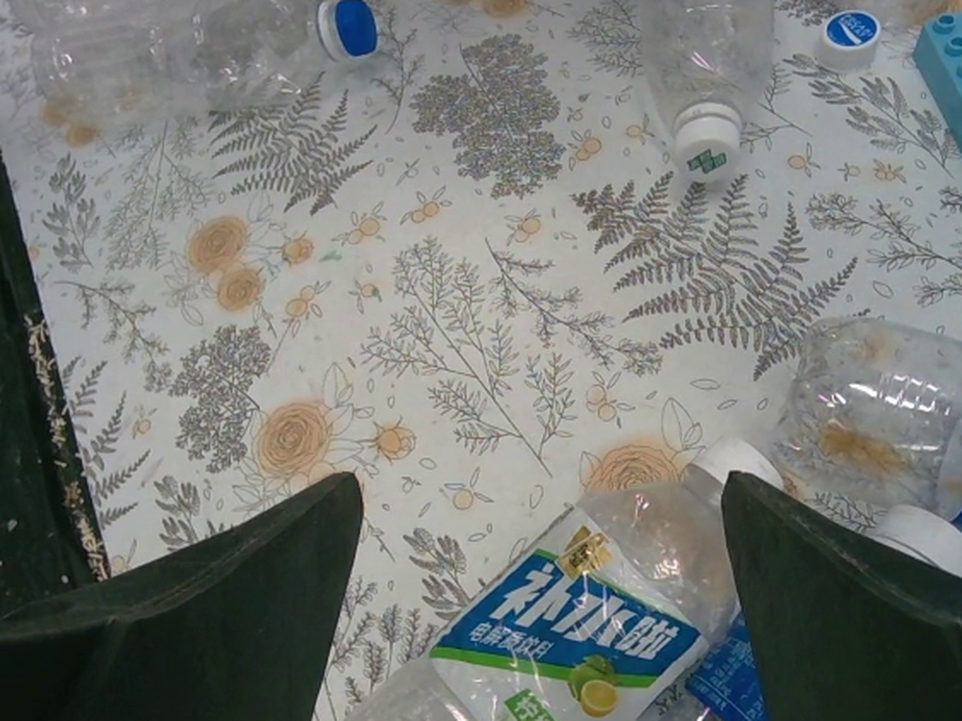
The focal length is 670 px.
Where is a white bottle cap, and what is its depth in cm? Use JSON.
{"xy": [851, 31], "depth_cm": 34.6}
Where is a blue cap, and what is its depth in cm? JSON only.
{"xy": [354, 19], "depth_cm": 39.1}
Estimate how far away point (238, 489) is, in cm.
32.9
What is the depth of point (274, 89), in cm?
43.5
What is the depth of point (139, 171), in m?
0.44
